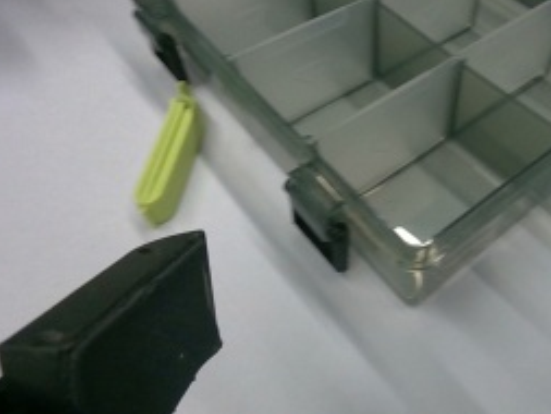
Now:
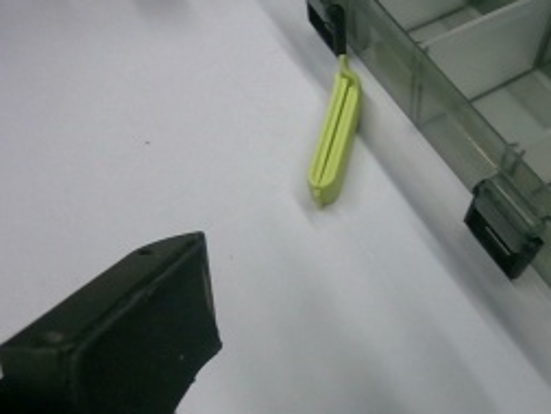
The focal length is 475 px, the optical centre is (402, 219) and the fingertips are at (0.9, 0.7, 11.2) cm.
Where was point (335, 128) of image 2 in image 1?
[167, 150]
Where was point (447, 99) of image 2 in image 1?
[254, 105]
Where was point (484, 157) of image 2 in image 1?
[285, 154]
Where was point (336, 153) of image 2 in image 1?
[166, 172]
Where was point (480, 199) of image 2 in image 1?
[293, 196]
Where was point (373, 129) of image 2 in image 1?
[215, 148]
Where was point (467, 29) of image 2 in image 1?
[275, 41]
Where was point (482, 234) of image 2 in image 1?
[306, 231]
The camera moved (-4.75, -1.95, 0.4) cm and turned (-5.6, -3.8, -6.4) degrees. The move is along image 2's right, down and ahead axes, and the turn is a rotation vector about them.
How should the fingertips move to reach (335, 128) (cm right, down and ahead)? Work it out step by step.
Same point in image 1: (167, 150)
Lens distortion: small
With the camera's turn undone = (167, 150) rotated by (5.6, 3.8, 6.4) degrees = (212, 81)
Shift in x = 212 - 335 = -123 px
Pixels from centre = 212 - 402 = -190 px
Depth = (focal length * move right - pixels from centre * move ahead) / shift = (475 * (-4.75) - (-190) * 0.4) / (-123) = (-2256.25 - (-76)) / (-123) = -2180.25 / (-123) = 17.7 cm
Right of the camera = (x - centre x) * depth / focal length = (335 - 402) * 17.7 / 475 = -2.5 cm
Down from the camera = (y - centre y) * depth / focal length = (128 - 219) * 17.7 / 475 = -3.4 cm
From the fingertips = (right, down, depth) - fingertips = (-2.5, -3.4, 17.7) - (0.9, 0.7, 11.2) = (-3.4, -4.1, 6.5) cm
Would the fingertips close on that exact spot? no
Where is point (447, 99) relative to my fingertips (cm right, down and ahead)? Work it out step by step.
Same point in image 1: (254, 105)
Lens distortion: small
With the camera's turn undone = (254, 105) rotated by (5.6, 3.8, 6.4) degrees = (300, 43)
Shift in x = 300 - 447 = -147 px
Pixels from centre = 300 - 402 = -102 px
Depth = (focal length * move right - pixels from centre * move ahead) / shift = (475 * (-4.75) - (-102) * 0.4) / (-147) = (-2256.25 - (-40.8)) / (-147) = -2215.45 / (-147) = 15.1 cm
Right of the camera = (x - centre x) * depth / focal length = (447 - 402) * 15.1 / 475 = 1.4 cm
Down from the camera = (y - centre y) * depth / focal length = (99 - 219) * 15.1 / 475 = -3.8 cm
From the fingertips = (right, down, depth) - fingertips = (1.4, -3.8, 15.1) - (0.9, 0.7, 11.2) = (0.5, -4.5, 3.9) cm
Would the fingertips close on that exact spot? no
